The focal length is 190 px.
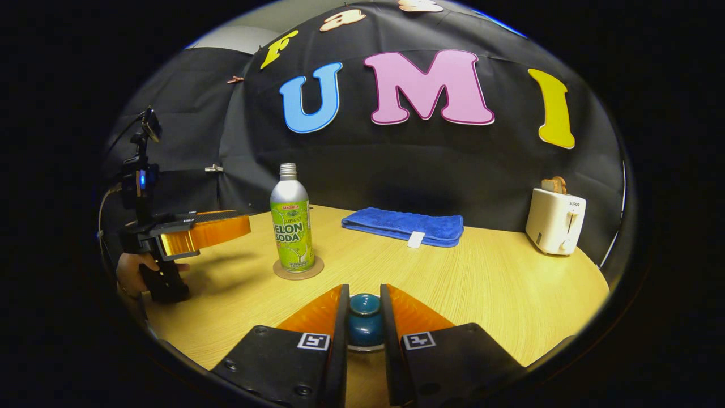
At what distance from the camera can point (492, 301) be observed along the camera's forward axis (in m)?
0.193

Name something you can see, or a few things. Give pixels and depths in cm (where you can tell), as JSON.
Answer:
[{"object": "light wooden table", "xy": [481, 283], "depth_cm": 24.6}, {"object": "round coaster", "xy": [301, 276], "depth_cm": 28.7}, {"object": "folded blue towel", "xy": [403, 225], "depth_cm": 52.7}, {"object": "white toaster", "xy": [554, 221]}, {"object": "glazed teacup lid", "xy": [364, 316], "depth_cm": 9.8}, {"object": "water bottle", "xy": [291, 226]}]

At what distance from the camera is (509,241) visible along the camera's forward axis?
397mm

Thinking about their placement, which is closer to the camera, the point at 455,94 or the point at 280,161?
the point at 455,94

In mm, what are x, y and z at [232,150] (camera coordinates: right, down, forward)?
(-890, -448, 928)

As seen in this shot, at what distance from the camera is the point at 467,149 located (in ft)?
1.513

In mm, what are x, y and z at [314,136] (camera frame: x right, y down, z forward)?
(-216, -350, 697)

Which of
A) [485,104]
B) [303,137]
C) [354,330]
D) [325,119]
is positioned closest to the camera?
[354,330]

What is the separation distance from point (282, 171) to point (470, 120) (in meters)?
0.522

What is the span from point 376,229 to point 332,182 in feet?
1.107

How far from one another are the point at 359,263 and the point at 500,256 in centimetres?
32.8

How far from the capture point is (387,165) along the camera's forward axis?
1.998 feet

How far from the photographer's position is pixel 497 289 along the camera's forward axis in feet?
0.718

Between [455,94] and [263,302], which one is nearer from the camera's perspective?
[263,302]

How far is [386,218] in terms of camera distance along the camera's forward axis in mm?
593

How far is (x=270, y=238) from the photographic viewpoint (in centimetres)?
44.4

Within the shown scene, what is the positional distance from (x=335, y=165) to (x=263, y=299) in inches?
23.92

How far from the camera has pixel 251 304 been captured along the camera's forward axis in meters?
0.196
